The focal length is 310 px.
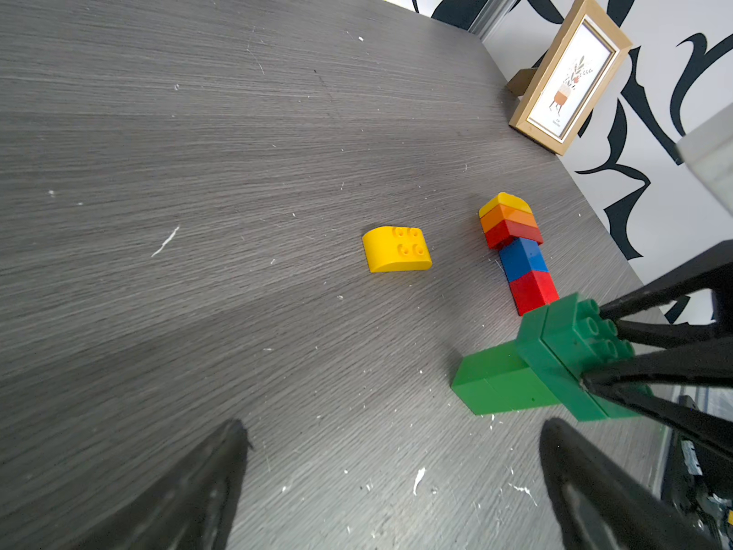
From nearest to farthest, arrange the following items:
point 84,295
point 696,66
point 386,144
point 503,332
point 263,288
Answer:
point 84,295, point 263,288, point 503,332, point 386,144, point 696,66

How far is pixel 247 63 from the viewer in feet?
0.94

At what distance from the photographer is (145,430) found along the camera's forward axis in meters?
0.15

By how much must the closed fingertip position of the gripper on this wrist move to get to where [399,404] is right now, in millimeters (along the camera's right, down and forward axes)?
(17, 38, 122)

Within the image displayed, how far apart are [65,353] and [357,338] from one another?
0.15 metres

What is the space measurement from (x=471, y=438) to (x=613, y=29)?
2.201 feet

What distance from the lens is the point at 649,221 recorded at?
559 millimetres

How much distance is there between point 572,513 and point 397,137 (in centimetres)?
34.5

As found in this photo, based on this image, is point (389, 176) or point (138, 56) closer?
point (138, 56)

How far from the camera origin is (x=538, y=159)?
0.55 m

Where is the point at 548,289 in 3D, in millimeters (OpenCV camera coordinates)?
(189, 14, 305)

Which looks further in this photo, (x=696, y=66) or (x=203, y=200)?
(x=696, y=66)

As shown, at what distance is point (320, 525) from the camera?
170 mm

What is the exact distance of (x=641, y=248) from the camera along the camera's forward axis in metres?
0.58

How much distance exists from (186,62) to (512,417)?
38.9 cm

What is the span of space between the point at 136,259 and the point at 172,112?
0.370 feet

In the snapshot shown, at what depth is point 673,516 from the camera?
0.187ft

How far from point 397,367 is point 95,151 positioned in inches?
9.15

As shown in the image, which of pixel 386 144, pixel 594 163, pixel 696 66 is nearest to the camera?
pixel 386 144

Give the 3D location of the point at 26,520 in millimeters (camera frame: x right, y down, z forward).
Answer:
(-128, 87, 130)

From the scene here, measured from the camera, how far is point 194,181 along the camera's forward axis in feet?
0.71

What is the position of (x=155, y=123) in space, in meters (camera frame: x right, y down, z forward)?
(-0.145, -0.098, 0.220)

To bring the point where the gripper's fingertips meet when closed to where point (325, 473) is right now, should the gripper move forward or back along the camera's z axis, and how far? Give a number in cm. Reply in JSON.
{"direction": "forward", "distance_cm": 8.4}

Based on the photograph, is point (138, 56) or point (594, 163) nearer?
point (138, 56)

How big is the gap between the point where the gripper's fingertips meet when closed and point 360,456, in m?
0.11

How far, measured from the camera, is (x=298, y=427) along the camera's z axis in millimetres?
184

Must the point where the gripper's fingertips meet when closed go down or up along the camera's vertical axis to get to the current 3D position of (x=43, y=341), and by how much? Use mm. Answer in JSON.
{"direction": "up", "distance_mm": 19}
